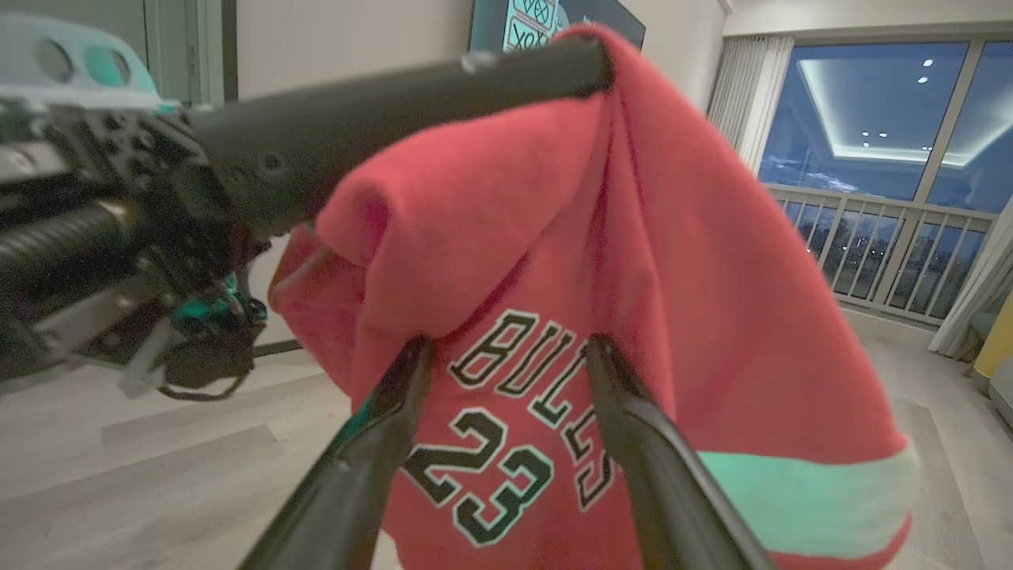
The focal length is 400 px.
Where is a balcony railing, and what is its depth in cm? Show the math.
Location: (895, 248)
Endpoints: (866, 307), (882, 198)
Size in the image = √((882 - 866)² + (307 - 198)²) = 110 px
Physical size ≈ 88.5 cm
Distance from the camera = focal length · physical size / size in the image = 400 · 88.5 / 110 = 321.8 cm
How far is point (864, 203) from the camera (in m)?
3.129
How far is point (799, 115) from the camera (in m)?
3.304
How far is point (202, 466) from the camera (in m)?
0.835
